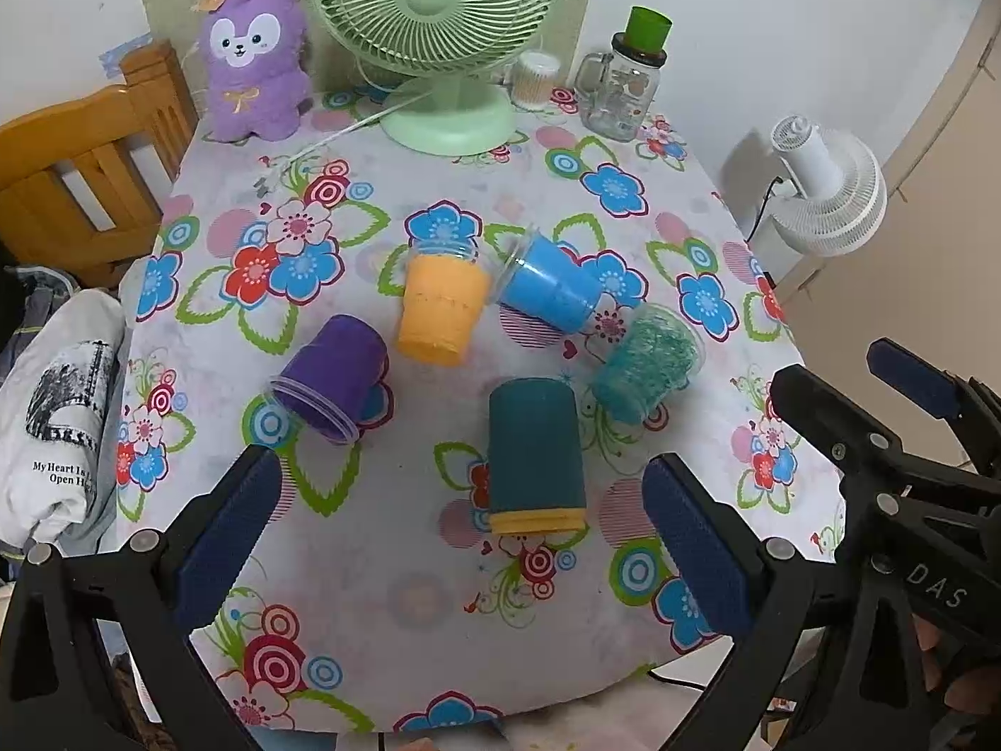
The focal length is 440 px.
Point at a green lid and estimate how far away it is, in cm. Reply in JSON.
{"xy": [649, 27], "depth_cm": 38.7}
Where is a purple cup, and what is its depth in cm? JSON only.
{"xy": [327, 381], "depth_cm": 27.6}
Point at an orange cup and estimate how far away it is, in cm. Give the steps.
Position in the image: (445, 289)
Edge pixels: (404, 297), (482, 308)
Size in pixels = sqrt((482 - 404)^2 + (308 - 297)^2) = 79 px
Physical size ≈ 6.0 cm
Depth = focal length * physical size / size in pixels = 440 * 6.0 / 79 = 33.4 cm
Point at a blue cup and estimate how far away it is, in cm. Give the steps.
Position in the image: (543, 282)
Edge pixels: (508, 259), (594, 309)
Size in pixels = sqrt((594 - 508)^2 + (309 - 259)^2) = 99 px
Physical size ≈ 8.0 cm
Depth = focal length * physical size / size in pixels = 440 * 8.0 / 99 = 35.6 cm
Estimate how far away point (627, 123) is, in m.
0.499
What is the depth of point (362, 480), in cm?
30.6
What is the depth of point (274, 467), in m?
0.107
